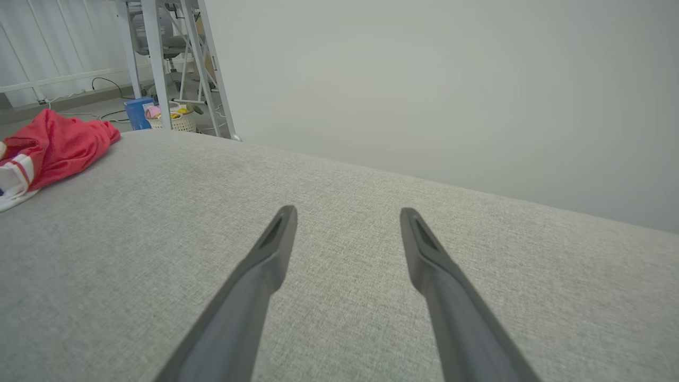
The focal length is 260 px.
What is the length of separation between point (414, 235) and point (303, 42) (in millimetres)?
537

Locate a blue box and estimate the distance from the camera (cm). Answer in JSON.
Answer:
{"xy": [137, 112], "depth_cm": 147.7}

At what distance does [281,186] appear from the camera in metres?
0.273

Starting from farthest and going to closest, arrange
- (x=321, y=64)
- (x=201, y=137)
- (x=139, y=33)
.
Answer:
(x=139, y=33) > (x=321, y=64) > (x=201, y=137)

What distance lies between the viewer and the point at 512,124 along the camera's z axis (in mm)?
401

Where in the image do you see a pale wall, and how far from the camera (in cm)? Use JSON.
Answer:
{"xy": [424, 79], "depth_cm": 43.5}

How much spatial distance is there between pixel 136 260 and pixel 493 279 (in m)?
0.250

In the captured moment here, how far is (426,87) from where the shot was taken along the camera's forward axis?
44.0 centimetres

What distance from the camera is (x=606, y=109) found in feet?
1.093

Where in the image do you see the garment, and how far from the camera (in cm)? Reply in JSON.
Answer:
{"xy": [58, 143], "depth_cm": 28.8}

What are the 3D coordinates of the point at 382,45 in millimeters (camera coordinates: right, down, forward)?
(77, -247, 444)

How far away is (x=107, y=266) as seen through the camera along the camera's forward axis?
0.182 meters

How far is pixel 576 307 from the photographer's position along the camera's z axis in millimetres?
150

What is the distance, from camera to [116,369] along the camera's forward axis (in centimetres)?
12.5

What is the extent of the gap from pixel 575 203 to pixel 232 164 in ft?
1.703

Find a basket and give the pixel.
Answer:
(176,123)

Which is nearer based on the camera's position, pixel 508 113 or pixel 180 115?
pixel 508 113

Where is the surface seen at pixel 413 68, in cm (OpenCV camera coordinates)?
(12.8, -20.4, 43.6)

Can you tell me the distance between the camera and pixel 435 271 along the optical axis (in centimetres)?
7.6

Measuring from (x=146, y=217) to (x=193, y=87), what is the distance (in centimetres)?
260.0

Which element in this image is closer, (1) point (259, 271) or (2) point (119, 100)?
(1) point (259, 271)
